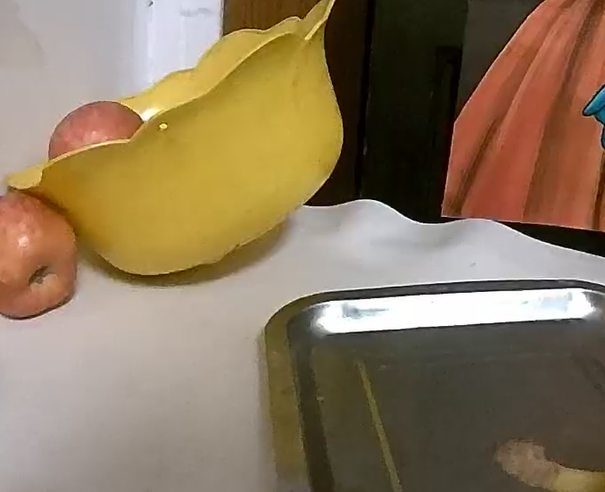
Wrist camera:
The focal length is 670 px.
1. Which has the larger distance to the camera, the point at (377, 300) or the point at (263, 407)?
The point at (377, 300) is further.
2. Which has the larger distance to the camera, the point at (9, 318) or the point at (186, 62)?
The point at (186, 62) is further.
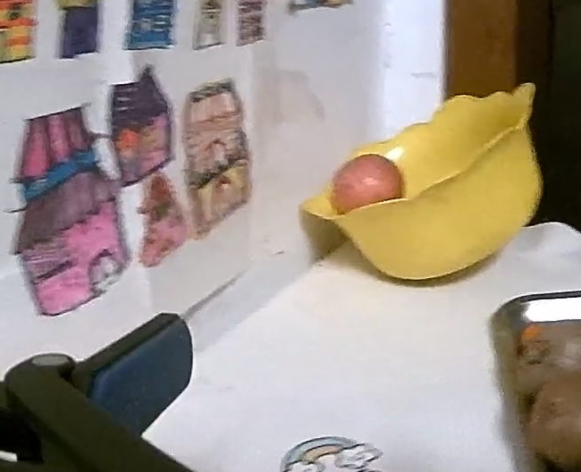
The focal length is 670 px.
3. Which has the larger distance to the camera, the point at (517, 132) or the point at (206, 395)?
The point at (517, 132) is further.
4. Which has the larger distance to the camera, the point at (122, 56) or the point at (397, 307)?
The point at (397, 307) is further.
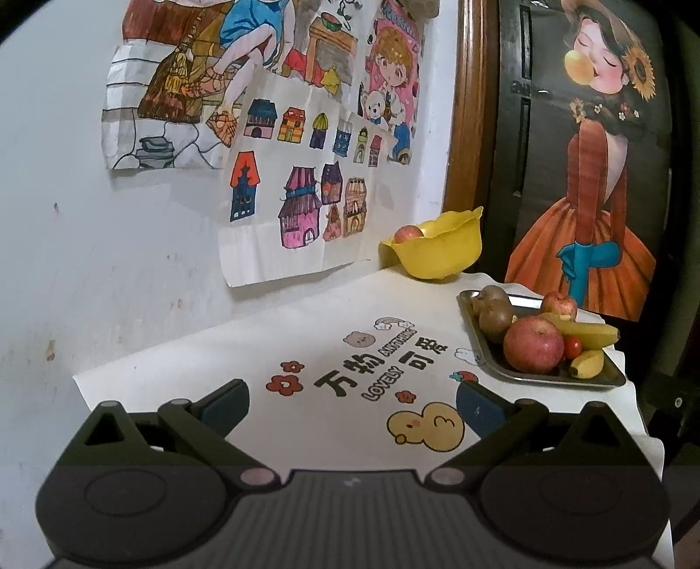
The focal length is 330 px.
5. Which has the larger distance to the camera, the point at (443, 360) or the point at (318, 519)?
The point at (443, 360) is further.
6. Which has the larger distance to the camera, the point at (524, 423) or the point at (501, 254)?
The point at (501, 254) is further.
